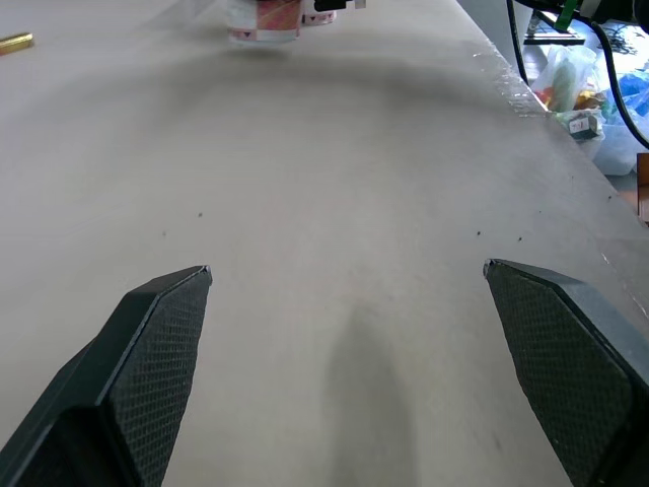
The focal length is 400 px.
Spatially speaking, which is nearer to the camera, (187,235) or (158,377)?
(158,377)

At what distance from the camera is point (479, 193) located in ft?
0.691

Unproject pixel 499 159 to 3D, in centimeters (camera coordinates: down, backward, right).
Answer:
(-4.9, -23.7, 10.4)

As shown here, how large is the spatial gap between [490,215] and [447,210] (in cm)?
2.1

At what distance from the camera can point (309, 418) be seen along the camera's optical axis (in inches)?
4.74

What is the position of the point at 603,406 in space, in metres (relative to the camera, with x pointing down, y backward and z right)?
(0.026, -0.061, 0.043)

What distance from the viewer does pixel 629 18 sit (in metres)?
0.288

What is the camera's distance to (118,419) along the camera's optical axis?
5.8cm

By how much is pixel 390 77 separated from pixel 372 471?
314 millimetres

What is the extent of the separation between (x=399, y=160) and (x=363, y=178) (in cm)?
2.9

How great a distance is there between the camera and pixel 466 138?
258mm

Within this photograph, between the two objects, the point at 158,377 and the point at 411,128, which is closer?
the point at 158,377

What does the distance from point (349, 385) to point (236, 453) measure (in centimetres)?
3.9

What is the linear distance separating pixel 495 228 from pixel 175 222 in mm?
153

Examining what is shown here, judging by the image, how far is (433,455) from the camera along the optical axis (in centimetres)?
11.2

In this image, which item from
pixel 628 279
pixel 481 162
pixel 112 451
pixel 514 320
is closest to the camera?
pixel 112 451

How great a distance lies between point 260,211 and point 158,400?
137 mm

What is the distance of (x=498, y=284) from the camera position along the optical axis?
100 millimetres

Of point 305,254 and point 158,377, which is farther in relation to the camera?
point 305,254

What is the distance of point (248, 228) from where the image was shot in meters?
0.190

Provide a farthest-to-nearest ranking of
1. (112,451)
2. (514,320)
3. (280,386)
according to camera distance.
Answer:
(280,386) → (514,320) → (112,451)

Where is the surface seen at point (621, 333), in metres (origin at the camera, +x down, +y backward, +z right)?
(0.015, -0.064, 0.048)

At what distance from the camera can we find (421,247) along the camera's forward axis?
17.9 centimetres
